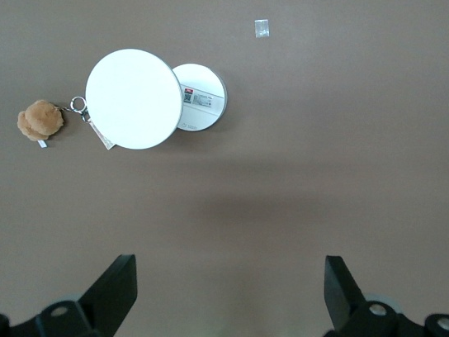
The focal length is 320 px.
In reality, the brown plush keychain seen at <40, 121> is 3.1 inches wide.
